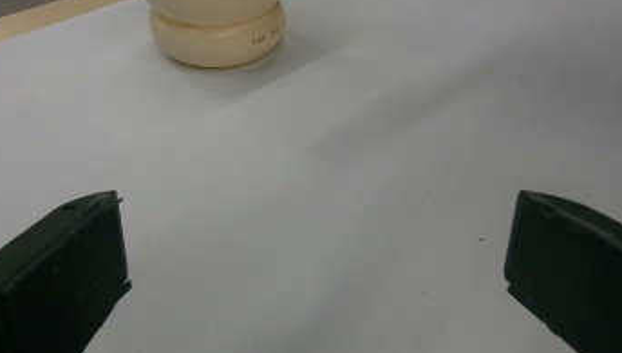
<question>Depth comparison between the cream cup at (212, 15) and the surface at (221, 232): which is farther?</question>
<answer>the cream cup at (212, 15)</answer>
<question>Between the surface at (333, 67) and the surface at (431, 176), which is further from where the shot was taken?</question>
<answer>the surface at (333, 67)</answer>
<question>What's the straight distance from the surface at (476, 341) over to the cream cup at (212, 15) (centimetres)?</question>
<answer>23.4 centimeters</answer>
